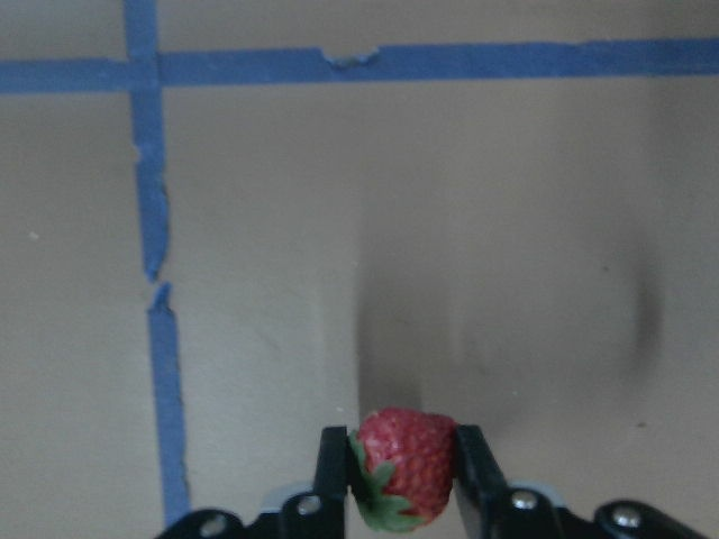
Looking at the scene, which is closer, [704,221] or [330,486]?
[330,486]

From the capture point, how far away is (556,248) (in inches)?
6.09

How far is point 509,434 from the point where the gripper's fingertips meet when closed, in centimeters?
3.5

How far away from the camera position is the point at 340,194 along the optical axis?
15.7 cm

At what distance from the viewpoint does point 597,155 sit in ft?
0.492

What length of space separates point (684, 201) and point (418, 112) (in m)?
0.081

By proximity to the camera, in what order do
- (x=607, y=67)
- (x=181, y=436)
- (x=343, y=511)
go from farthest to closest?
(x=181, y=436) → (x=607, y=67) → (x=343, y=511)

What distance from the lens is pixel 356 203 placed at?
0.157m

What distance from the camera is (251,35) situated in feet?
0.500

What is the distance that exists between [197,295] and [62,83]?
0.076 m

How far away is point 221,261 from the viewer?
16.3cm

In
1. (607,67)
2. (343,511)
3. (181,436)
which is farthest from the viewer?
(181,436)

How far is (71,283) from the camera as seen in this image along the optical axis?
6.61 inches

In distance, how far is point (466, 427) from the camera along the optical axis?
15.6cm

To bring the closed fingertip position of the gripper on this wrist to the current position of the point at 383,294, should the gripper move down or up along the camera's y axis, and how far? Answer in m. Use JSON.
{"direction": "up", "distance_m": 0.051}

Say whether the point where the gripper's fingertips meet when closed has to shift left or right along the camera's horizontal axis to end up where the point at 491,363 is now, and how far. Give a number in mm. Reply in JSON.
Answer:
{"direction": "right", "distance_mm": 28}

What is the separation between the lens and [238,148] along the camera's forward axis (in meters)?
0.158

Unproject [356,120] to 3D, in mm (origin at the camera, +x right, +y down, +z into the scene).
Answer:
(-1, -44, 154)

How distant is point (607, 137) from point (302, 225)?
9.2 cm

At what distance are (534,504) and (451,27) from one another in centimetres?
12.5

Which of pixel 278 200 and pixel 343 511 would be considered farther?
pixel 278 200

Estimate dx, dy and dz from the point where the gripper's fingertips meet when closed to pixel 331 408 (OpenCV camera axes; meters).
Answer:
(-0.022, -0.014, 0.007)

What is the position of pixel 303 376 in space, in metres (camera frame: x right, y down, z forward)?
(-0.018, 0.034, 0.167)

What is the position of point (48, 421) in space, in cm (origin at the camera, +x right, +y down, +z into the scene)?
(-10.6, 5.1, 17.6)

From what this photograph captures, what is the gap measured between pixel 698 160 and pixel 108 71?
0.574 feet

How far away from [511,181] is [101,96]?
12.6 cm

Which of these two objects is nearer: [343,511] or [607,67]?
[343,511]
